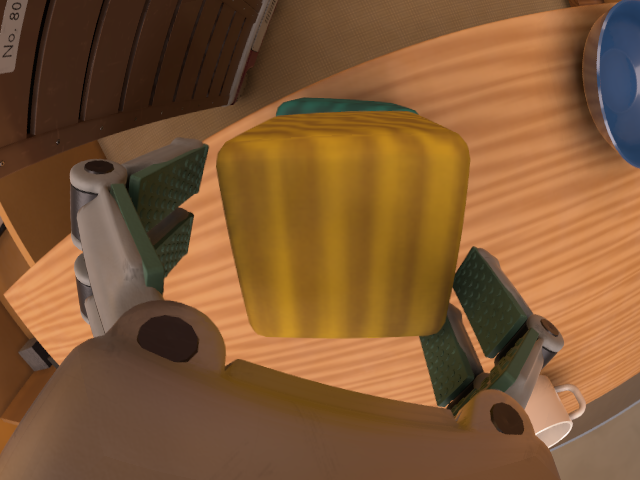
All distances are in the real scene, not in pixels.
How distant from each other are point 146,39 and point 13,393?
2.478 m

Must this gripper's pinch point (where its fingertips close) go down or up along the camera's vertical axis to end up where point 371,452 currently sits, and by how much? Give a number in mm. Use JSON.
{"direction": "down", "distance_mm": 21}

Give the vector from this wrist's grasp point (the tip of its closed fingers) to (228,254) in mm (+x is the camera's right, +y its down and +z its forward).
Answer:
(-88, 10, 162)

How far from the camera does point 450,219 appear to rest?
92mm

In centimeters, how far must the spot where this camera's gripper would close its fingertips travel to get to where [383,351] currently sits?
25.0

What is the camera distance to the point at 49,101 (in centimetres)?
20.7

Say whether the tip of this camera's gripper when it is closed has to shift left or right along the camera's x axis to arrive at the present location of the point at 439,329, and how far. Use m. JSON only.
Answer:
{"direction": "right", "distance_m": 0.044}

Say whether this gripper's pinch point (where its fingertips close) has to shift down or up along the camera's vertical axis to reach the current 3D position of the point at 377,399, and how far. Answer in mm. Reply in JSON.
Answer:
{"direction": "down", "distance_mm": 21}

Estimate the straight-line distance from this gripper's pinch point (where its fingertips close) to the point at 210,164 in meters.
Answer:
0.169

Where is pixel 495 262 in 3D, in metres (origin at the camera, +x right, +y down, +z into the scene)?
(0.070, 0.009, 0.114)

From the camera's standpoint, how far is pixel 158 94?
416 millimetres

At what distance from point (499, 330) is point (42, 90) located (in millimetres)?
369

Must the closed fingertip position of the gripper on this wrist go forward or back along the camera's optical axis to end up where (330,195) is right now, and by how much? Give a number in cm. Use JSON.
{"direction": "back", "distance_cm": 3.7}

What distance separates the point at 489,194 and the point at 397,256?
19.8cm

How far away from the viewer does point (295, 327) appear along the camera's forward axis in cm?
11.7

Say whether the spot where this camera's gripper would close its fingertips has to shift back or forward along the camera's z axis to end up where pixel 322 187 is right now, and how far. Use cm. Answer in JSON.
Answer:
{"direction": "back", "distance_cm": 3.8}

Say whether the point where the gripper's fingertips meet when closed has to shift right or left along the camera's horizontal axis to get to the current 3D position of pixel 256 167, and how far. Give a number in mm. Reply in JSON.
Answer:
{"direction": "left", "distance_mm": 21}

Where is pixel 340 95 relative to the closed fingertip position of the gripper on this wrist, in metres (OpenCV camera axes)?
(0.013, -0.112, 0.093)

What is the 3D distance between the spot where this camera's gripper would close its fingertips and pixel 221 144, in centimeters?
16.3

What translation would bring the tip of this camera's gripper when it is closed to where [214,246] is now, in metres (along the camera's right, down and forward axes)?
(-0.101, 0.002, 0.159)
